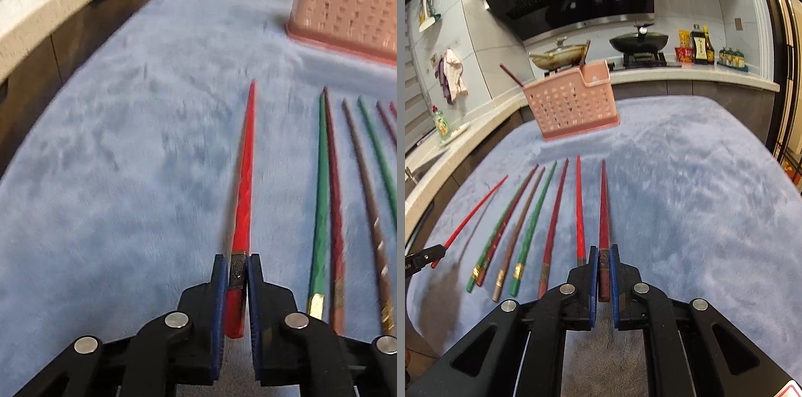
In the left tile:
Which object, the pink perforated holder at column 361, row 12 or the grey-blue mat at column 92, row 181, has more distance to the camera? The pink perforated holder.
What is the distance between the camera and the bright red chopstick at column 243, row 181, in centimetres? 19.6 centimetres.
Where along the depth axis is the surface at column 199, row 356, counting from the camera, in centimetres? 6.7 centimetres.
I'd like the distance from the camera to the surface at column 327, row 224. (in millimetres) 189 millimetres.
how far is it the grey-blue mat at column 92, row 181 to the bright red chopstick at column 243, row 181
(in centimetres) 10.7 centimetres.
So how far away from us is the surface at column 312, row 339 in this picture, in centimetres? 6.4 centimetres.
